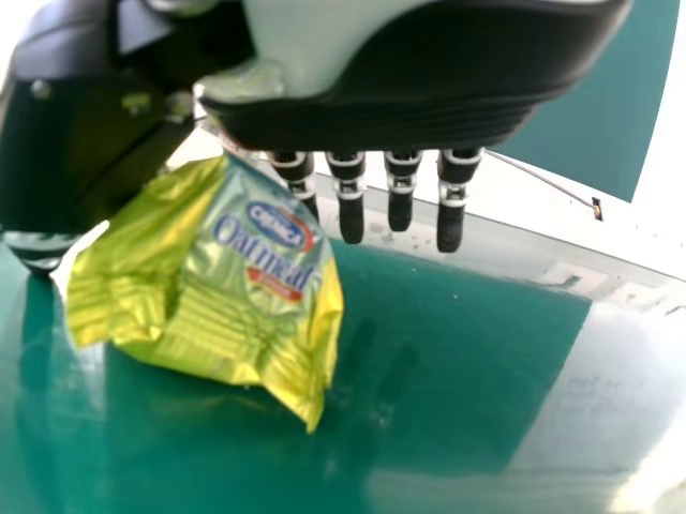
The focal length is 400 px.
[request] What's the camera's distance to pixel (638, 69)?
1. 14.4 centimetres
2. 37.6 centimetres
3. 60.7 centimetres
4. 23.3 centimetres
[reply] 3.
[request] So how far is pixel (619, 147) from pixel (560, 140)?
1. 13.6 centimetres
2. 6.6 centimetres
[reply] 1.
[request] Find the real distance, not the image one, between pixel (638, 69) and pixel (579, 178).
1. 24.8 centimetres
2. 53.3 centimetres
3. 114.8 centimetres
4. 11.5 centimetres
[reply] 1.
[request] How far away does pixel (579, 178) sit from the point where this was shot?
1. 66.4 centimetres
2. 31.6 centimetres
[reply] 1.
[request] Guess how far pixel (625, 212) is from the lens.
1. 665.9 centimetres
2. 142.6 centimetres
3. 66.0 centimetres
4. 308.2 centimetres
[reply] 3.
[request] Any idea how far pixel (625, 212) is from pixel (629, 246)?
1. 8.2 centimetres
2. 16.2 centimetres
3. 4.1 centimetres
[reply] 1.
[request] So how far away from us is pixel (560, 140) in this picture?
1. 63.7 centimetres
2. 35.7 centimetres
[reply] 1.
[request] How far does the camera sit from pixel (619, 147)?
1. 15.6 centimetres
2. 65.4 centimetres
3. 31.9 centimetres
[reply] 2.
